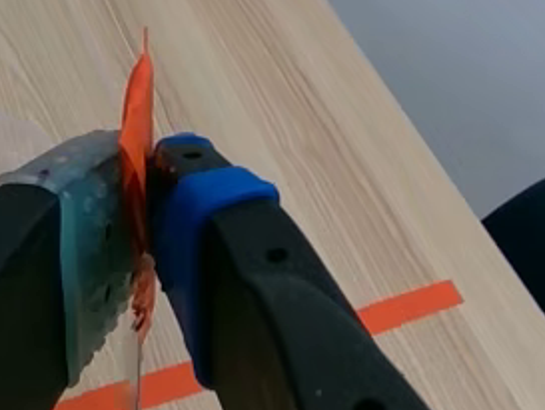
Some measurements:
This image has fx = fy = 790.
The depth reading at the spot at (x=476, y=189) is 129.3 cm.
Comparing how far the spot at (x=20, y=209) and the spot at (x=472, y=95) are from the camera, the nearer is the spot at (x=20, y=209).
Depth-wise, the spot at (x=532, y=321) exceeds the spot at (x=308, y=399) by 52.6 cm.
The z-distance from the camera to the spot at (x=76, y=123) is 53.9 cm.
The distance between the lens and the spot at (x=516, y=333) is 58.2 cm.
